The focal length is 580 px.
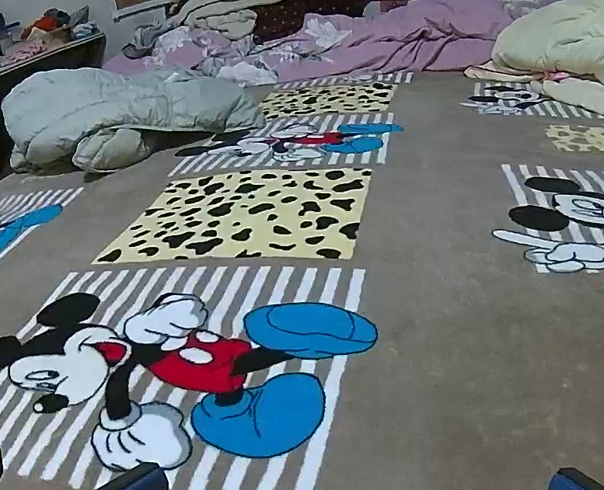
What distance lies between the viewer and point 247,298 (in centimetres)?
52.0

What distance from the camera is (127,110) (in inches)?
38.63

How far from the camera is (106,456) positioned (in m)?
0.362

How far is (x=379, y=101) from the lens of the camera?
1.144m

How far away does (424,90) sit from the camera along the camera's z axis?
3.973 ft

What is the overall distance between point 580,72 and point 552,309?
2.642 feet

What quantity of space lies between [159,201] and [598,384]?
24.63 inches

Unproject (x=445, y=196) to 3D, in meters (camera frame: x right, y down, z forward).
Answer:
(0.168, -0.059, 0.669)

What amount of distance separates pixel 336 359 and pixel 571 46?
0.948 meters

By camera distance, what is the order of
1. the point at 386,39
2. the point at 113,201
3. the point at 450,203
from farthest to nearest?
1. the point at 386,39
2. the point at 113,201
3. the point at 450,203

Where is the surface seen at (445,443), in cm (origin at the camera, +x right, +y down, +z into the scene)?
(8.8, 12.2, 33.4)

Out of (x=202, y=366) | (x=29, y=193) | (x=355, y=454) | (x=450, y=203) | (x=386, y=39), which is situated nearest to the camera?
(x=355, y=454)

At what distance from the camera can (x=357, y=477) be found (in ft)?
1.057

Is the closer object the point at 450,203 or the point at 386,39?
the point at 450,203

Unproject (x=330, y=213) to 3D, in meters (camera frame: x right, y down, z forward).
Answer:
(0.032, -0.035, 0.656)

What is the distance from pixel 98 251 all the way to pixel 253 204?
0.200 meters

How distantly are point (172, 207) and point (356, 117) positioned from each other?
426 mm

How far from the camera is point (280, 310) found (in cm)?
49.5

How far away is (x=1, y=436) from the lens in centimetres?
39.1

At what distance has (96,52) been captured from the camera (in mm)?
2002

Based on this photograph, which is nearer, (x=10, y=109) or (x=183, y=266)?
(x=183, y=266)

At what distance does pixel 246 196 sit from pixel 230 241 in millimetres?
138

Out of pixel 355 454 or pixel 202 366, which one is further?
pixel 202 366
